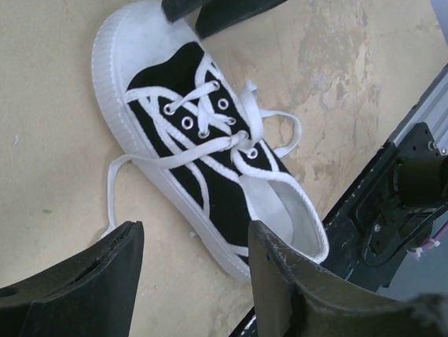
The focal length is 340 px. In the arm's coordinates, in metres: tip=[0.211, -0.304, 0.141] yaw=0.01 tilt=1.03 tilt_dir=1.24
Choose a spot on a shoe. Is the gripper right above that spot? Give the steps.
Shoe: at (185, 126)
Spot straight below the gripper: (119, 219)
Gap right in the picture ≈ 0.032 m
Gap up in the picture ≈ 0.067 m
Picture right, in the arm's axes = (cos(yaw), sin(yaw)) = (cos(0.01), sin(0.01)) = (1.000, 0.010)
Picture up, in the arm's axes = (-sin(yaw), cos(yaw)) = (-0.010, 1.000)
Move = gap right · picture right + gap up · picture up = 0.032 · (1.000, 0.010) + 0.067 · (-0.010, 1.000) = (0.031, 0.067) m
Target = tip + move = (0.211, -0.304) + (0.031, 0.067) = (0.242, -0.237) m
Distance to move = √(0.031² + 0.067²) = 0.074 m
Lined up (within 0.02 m)? 0.074 ≥ 0.02, so no
